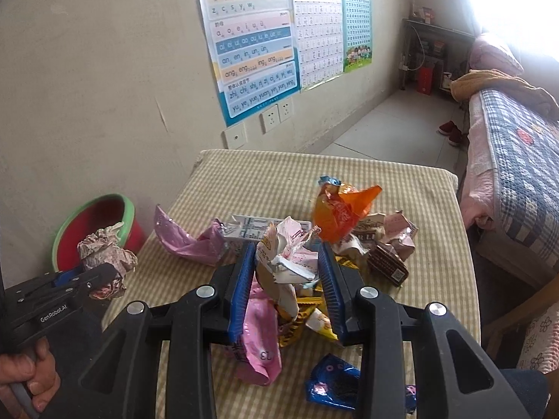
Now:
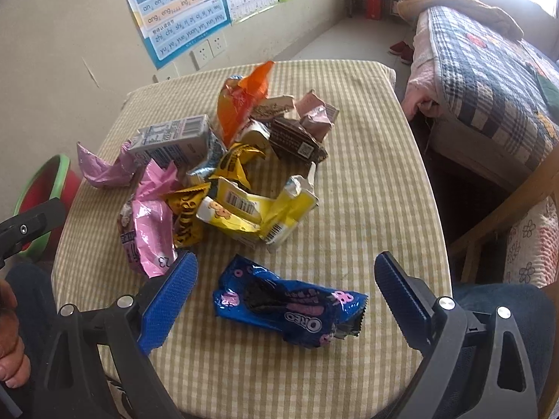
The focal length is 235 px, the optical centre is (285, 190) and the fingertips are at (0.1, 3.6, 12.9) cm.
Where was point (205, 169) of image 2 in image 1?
[313, 282]
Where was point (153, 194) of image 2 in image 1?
[259, 294]
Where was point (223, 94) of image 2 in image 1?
[321, 199]
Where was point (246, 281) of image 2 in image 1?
[336, 375]
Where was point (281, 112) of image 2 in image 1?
[374, 228]
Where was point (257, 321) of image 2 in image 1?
[341, 404]
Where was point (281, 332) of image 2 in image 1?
[355, 411]
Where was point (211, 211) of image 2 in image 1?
[321, 323]
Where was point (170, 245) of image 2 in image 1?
[272, 342]
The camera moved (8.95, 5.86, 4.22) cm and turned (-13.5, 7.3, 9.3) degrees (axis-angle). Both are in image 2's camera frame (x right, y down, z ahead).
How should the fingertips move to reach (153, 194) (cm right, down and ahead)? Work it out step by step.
In image 1: (259, 294)
Lens distortion: too large to triangulate
Depth ~ 21.4 cm
Right of the camera ~ -13.6 cm
Down from the camera ~ 0.4 cm
From the fingertips = (right, down, depth) - fingertips = (-13.6, 0.4, 21.4) - (0.1, 3.6, 12.9) = (-13.7, -3.2, 8.5) cm
Between the fingers? no
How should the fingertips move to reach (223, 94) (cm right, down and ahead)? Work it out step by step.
In image 1: (321, 199)
Lens distortion: too large to triangulate
Depth ~ 29.3 cm
Right of the camera ~ -8.5 cm
Down from the camera ~ -13.1 cm
From the fingertips = (right, down, depth) - fingertips = (-8.5, -13.1, 29.3) - (0.1, 3.6, 12.9) = (-8.6, -16.7, 16.4) cm
Between the fingers? no
